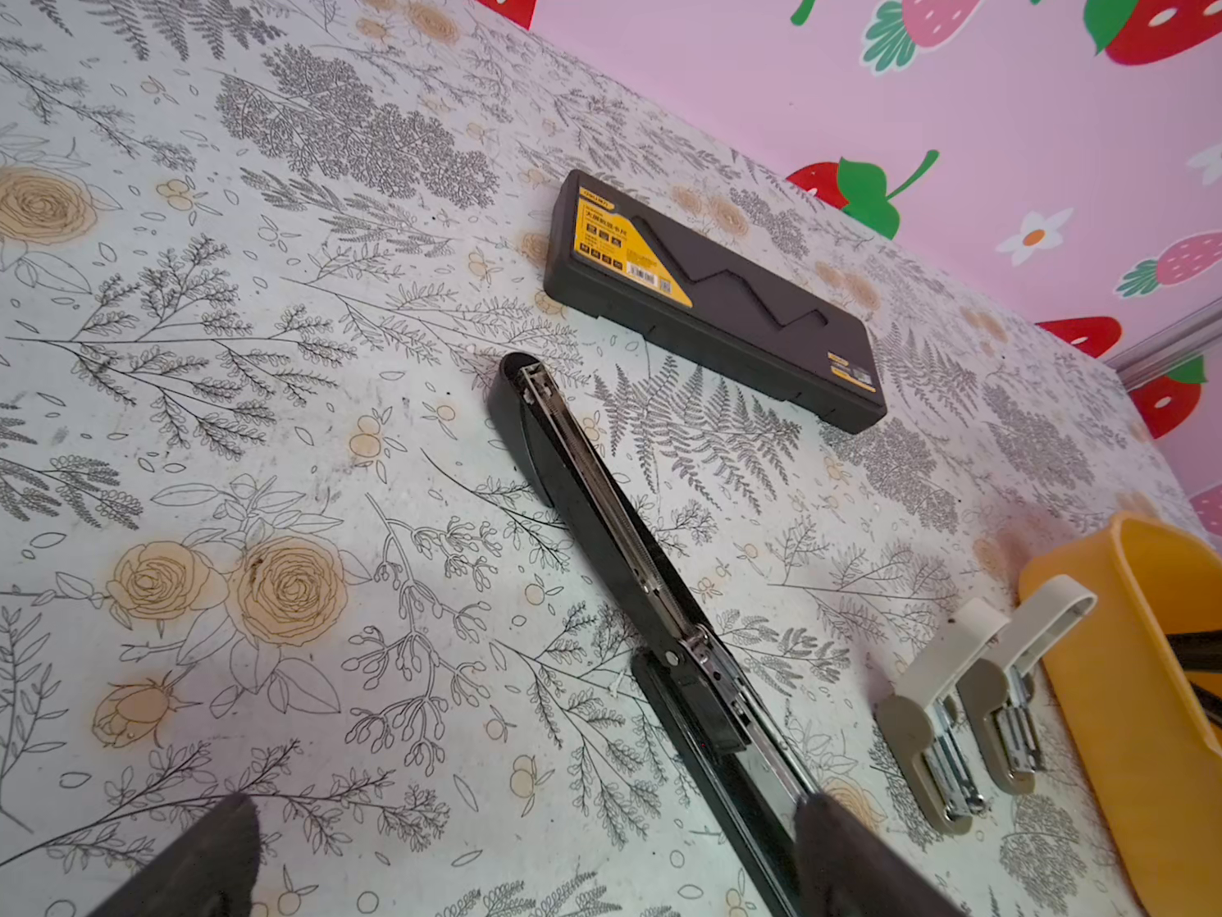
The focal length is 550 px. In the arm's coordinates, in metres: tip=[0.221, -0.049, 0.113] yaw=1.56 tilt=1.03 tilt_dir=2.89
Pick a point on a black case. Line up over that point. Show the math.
Black case: pixel (770, 335)
Spot straight below the gripper: (401, 835)
Error right in the image ≈ 0.202 m
Error up in the image ≈ 0.263 m
Image right, in the arm's axes = (cos(yaw), sin(yaw)) = (cos(1.56), sin(1.56)) = (0.011, 1.000)
Image up, in the arm's axes = (-sin(yaw), cos(yaw)) = (-1.000, 0.011)
Move = error right × image right + error up × image up = 0.202 × (0.011, 1.000) + 0.263 × (-1.000, 0.011) = (-0.261, 0.205) m
Goal = tip + move = (0.221, -0.049) + (-0.261, 0.205) = (-0.040, 0.156) m
Distance to move = √((-0.261)² + 0.205²) = 0.332 m
Lined up before moving (within 0.02 m)? 0.332 ≥ 0.02, so no
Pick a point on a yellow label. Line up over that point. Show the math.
Yellow label: pixel (612, 243)
Spot straight below the gripper: (401, 835)
Error right in the image ≈ 0.085 m
Error up in the image ≈ 0.285 m
Image right, in the arm's axes = (cos(yaw), sin(yaw)) = (cos(1.56), sin(1.56)) = (0.011, 1.000)
Image up, in the arm's axes = (-sin(yaw), cos(yaw)) = (-1.000, 0.011)
Move = error right × image right + error up × image up = 0.085 × (0.011, 1.000) + 0.285 × (-1.000, 0.011) = (-0.284, 0.088) m
Goal = tip + move = (0.221, -0.049) + (-0.284, 0.088) = (-0.063, 0.039) m
Distance to move = √((-0.284)² + 0.088²) = 0.297 m
Lined up before moving (within 0.02 m)? 0.297 ≥ 0.02, so no
